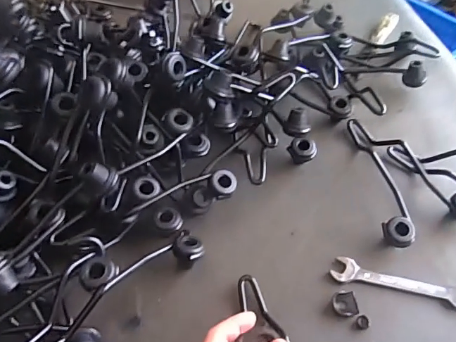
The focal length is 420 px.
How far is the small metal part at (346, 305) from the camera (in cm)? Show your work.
Endpoints: (331, 304), (357, 304)
Real span: about 2.7 cm
Span in pixels = 357 - 331 = 26 px
Depth = focal length * real span / span in pixels = 420 * 2.7 / 26 = 43.6 cm
